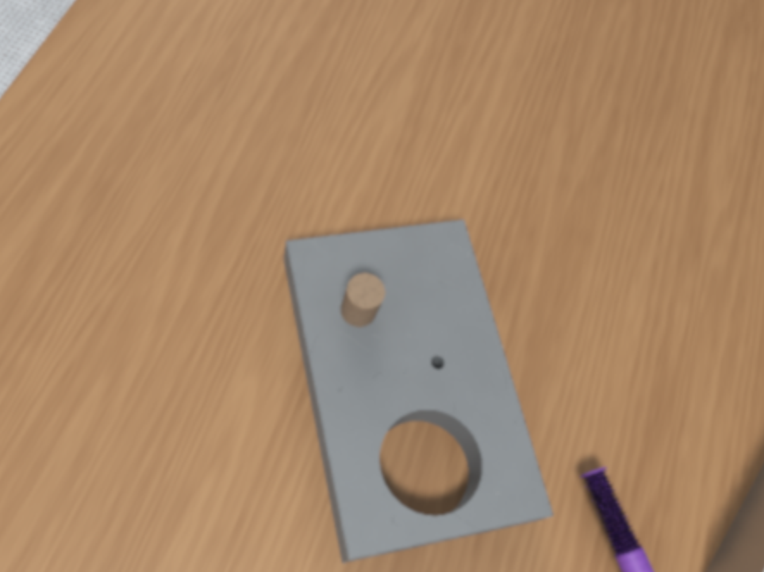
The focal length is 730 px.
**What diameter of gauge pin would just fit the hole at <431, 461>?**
3.5 cm

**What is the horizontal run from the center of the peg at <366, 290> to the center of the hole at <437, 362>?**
3.4 cm

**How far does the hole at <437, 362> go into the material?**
0.8 cm

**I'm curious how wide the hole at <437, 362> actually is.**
0.5 cm

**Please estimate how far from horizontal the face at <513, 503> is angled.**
0°

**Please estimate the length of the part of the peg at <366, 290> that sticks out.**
1.7 cm

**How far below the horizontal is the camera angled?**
63°

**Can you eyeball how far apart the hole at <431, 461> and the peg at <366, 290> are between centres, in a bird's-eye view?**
5.8 cm

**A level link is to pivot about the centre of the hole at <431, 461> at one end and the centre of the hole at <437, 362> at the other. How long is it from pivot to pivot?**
3.5 cm

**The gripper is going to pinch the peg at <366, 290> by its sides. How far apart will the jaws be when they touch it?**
1.3 cm

